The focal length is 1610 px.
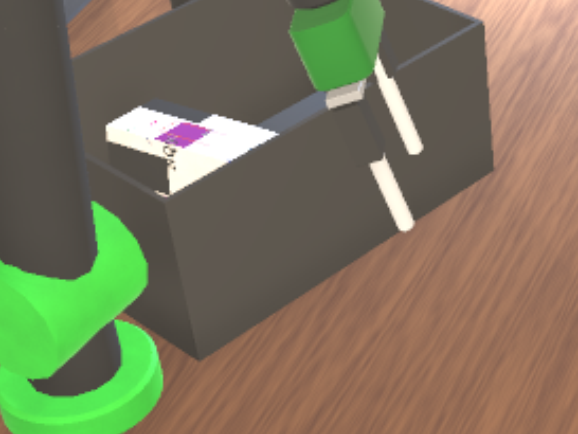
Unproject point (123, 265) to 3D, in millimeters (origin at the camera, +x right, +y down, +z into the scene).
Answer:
(-132, 40, 1337)

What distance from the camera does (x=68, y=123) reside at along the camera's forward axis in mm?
1222

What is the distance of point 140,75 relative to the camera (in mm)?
1609

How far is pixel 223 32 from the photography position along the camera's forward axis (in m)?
1.659

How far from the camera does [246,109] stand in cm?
171.9

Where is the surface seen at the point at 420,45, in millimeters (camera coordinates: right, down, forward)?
(130, -171, 1605)

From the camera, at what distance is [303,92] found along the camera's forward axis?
1766mm

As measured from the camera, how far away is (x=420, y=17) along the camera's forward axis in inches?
62.38

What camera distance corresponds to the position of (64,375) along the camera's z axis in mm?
1351

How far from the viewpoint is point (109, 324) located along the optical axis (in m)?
1.360

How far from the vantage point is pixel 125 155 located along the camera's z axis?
1.545 meters
